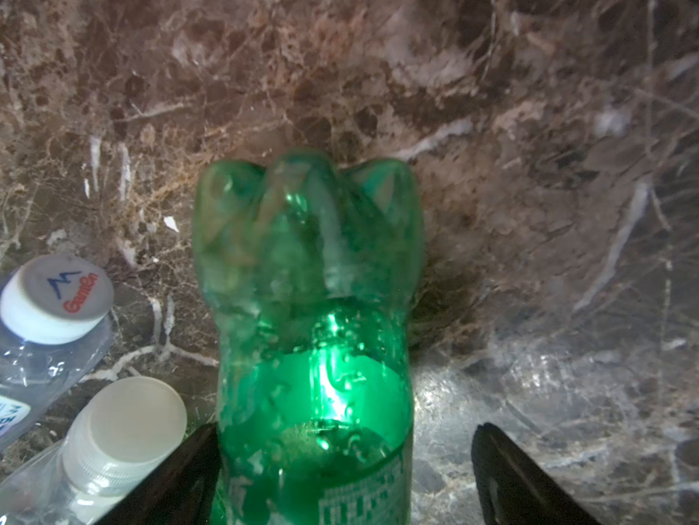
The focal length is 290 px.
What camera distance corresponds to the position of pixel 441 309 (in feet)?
0.37

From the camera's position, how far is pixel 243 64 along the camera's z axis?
115mm

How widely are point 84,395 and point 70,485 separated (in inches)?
2.79

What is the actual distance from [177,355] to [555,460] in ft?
0.57

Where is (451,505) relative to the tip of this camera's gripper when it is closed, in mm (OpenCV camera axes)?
(47, 45, 33)

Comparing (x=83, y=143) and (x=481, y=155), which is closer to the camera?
(x=481, y=155)

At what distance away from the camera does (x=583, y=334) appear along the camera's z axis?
0.337 feet

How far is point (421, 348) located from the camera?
4.61 inches

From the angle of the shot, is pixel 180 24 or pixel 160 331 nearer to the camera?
pixel 180 24

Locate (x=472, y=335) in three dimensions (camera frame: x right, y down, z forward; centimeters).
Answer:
(4.6, 2.6, 11.2)

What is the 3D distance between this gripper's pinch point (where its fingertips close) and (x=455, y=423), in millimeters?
53

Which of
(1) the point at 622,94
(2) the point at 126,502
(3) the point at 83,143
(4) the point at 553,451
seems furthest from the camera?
(3) the point at 83,143

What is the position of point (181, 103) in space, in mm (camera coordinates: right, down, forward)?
(-70, -62, 124)

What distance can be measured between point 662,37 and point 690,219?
0.05 metres

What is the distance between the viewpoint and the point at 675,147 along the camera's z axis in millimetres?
89

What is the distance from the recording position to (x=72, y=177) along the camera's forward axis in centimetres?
14.4

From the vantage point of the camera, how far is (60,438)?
18.3 cm

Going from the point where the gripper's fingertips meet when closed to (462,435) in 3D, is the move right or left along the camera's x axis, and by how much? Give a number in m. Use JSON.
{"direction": "right", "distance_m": 0.049}

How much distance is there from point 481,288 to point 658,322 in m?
0.06

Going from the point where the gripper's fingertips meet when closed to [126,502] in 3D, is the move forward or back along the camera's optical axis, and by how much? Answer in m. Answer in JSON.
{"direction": "back", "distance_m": 0.031}

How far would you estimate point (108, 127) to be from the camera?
0.13 meters

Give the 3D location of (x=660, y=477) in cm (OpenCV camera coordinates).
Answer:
(11.2, 7.2, 10.4)

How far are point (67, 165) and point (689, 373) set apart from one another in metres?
0.27

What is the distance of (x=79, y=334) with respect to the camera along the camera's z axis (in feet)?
0.40

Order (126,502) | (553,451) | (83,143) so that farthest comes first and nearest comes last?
(83,143)
(553,451)
(126,502)

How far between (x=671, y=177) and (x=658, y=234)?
0.02m
